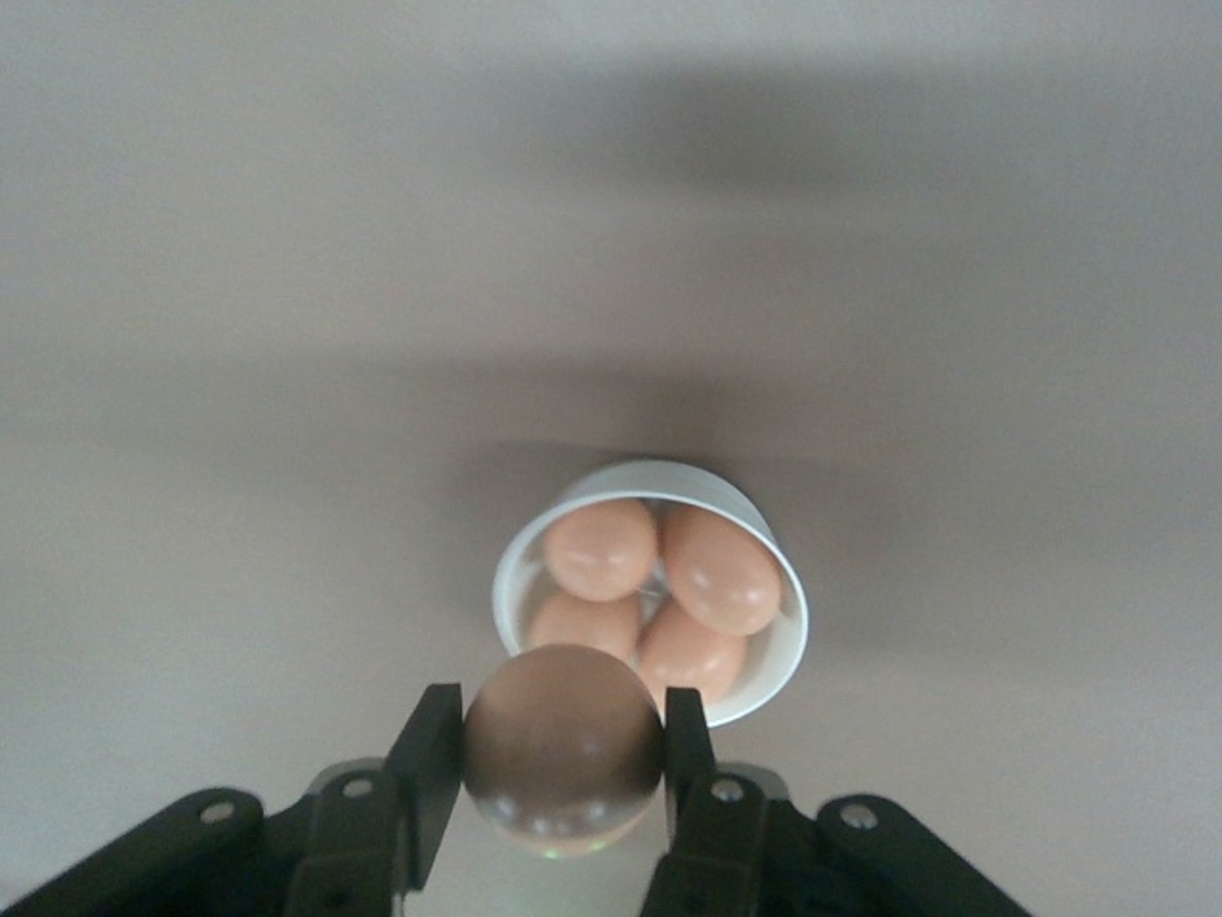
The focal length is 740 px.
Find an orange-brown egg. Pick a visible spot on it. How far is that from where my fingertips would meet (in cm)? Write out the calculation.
Where the fingertips would meet: pixel (567, 730), depth: about 16.4 cm
Orange-brown egg: pixel (684, 654), depth: about 28.6 cm
Ahead = object depth - fingertip depth = 28.6 - 16.4 = 12.2 cm
Right of the fingertips: about 3.7 cm
Down from the fingertips: about 1.5 cm
Distance = sqrt(ahead^2 + right^2 + down^2) = sqrt(12.2^2 + 3.7^2 + 1.5^2) = 12.8 cm
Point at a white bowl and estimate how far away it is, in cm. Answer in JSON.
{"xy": [524, 583], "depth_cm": 29.9}
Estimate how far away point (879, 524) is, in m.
0.298
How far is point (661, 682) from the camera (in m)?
0.289
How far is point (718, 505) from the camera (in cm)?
26.3
